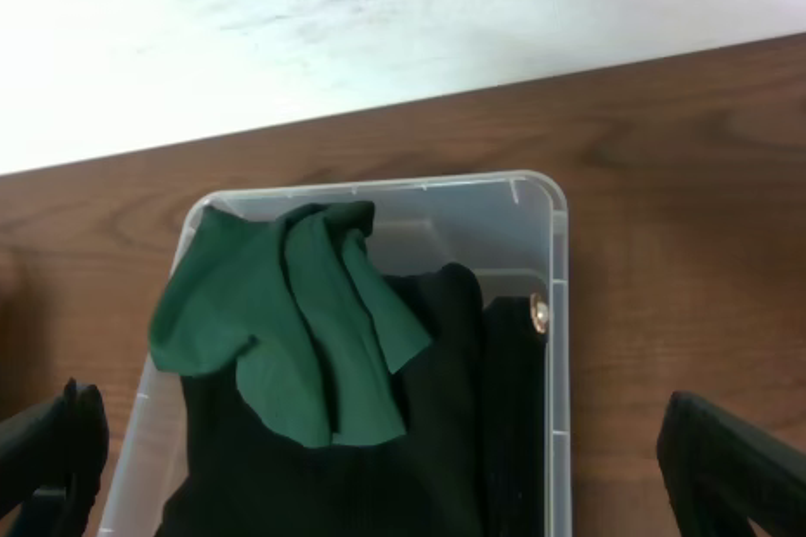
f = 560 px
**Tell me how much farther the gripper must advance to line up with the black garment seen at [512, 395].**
Estimated 17.5 centimeters.

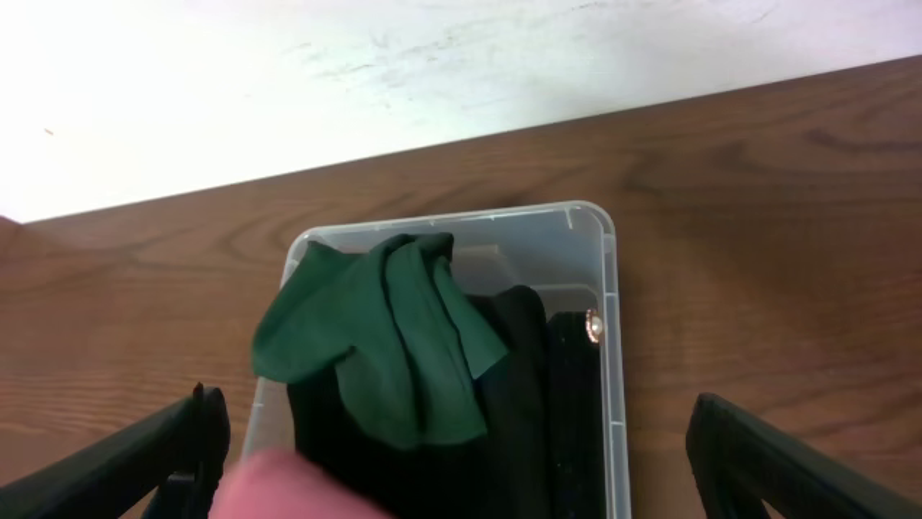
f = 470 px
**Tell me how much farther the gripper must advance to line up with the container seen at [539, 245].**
Estimated 30.2 centimeters.

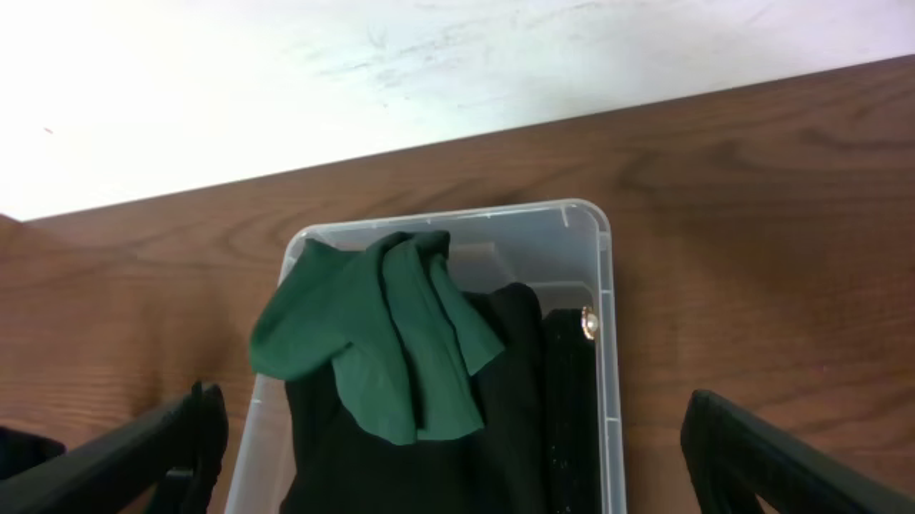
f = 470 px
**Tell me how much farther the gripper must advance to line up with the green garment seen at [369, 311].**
Estimated 20.4 centimeters.

